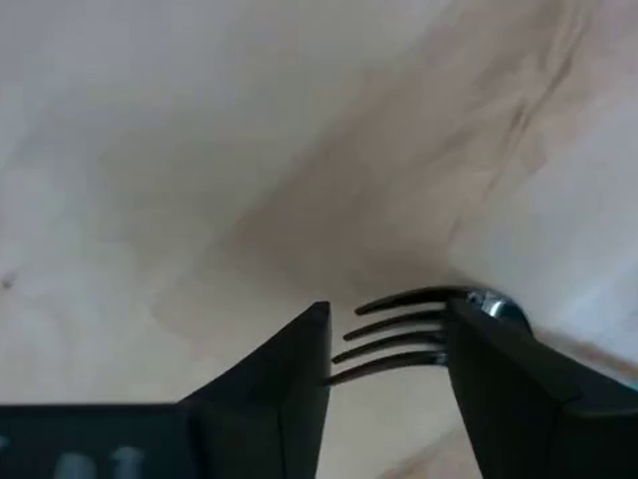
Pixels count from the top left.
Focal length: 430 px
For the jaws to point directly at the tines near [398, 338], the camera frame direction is down.
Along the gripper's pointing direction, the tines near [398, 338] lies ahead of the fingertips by 1.1 cm.
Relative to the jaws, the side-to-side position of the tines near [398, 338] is 0.5 cm to the right.
